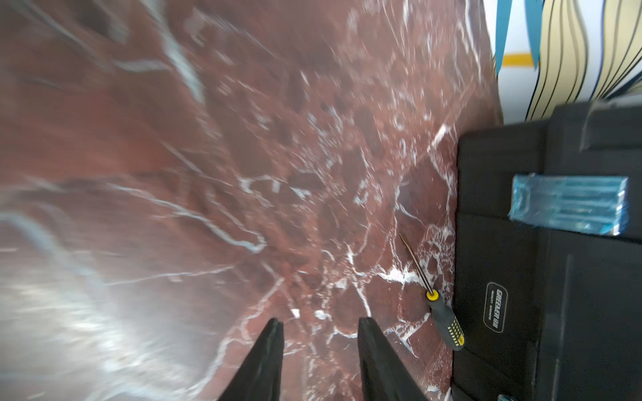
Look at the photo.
> Determine the axial distance between the fingertips and the black-yellow screwdriver at (444, 318). Answer in mm. Number only.
125
> L/R offset to the black-yellow screwdriver at (444, 318) from the tips? Answer in mm.
right by 156
